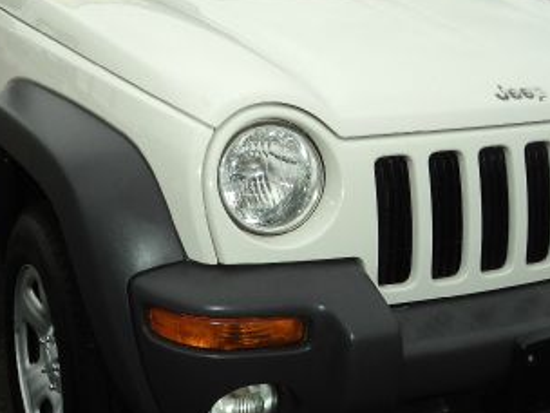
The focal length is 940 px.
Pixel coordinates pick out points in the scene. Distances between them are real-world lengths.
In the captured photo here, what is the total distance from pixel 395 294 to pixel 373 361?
0.20 metres

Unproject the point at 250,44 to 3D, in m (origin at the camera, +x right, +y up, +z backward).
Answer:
(-0.06, 0.37, -2.14)

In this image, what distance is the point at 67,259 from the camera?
212cm

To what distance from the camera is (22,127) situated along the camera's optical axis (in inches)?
87.6

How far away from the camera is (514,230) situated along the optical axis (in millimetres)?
2062

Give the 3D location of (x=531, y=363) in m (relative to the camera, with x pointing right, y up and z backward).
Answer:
(0.52, -0.32, -1.99)

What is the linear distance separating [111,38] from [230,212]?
1.95 ft

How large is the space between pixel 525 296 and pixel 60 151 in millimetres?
1057

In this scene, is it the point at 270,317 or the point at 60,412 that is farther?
the point at 60,412

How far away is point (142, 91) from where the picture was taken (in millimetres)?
2006

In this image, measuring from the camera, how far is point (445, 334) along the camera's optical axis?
193 centimetres

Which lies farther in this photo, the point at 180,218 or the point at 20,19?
the point at 20,19

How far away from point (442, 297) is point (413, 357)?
0.20 metres

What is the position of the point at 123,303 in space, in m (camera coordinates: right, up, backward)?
(-0.29, -0.19, -1.85)

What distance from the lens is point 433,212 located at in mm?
1984

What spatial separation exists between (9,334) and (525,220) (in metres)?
1.42

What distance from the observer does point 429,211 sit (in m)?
1.97

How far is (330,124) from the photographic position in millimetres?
1913

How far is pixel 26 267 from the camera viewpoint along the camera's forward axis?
2387 millimetres

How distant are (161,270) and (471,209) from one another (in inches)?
26.2
